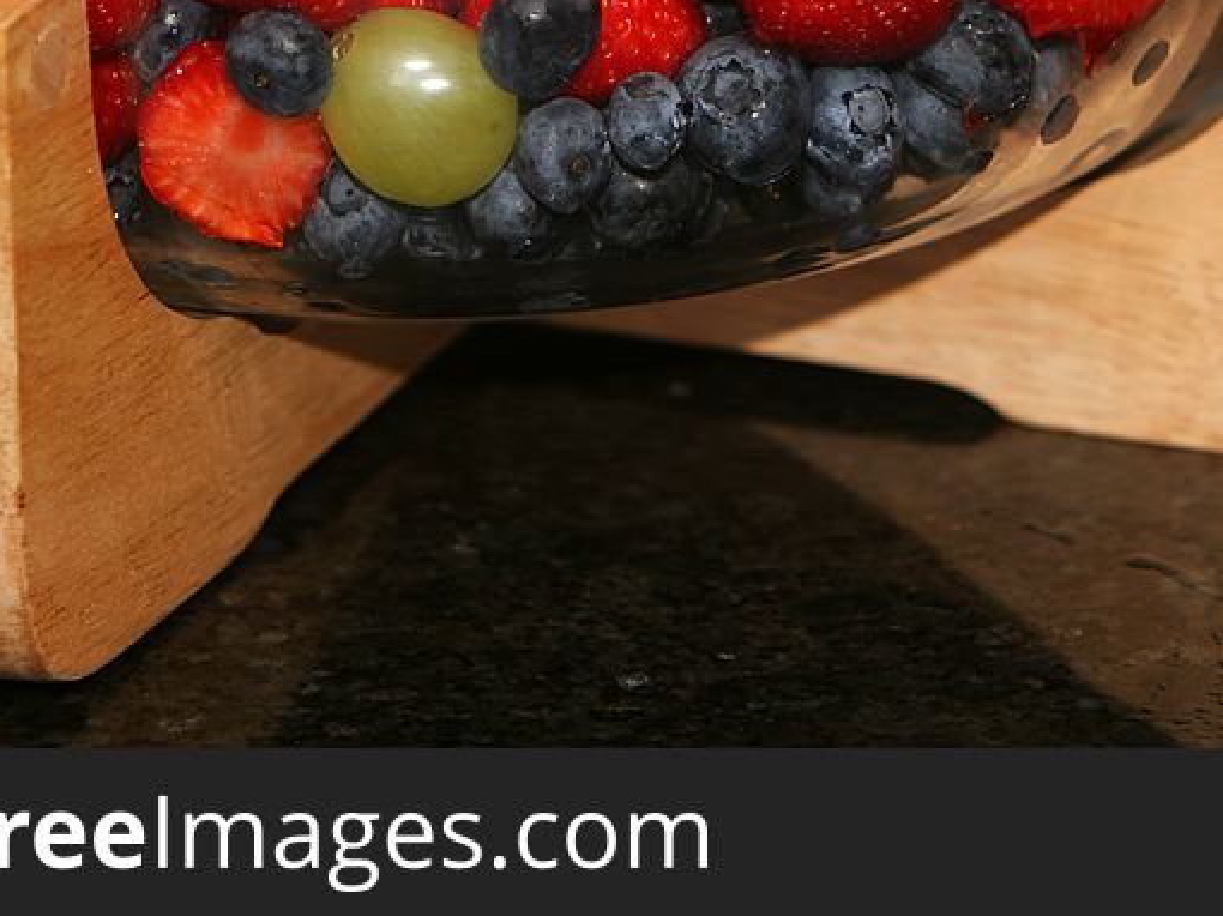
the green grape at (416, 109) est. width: 1.9 cm
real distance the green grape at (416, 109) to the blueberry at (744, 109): 3.8 cm
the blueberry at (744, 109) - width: 1.7 cm
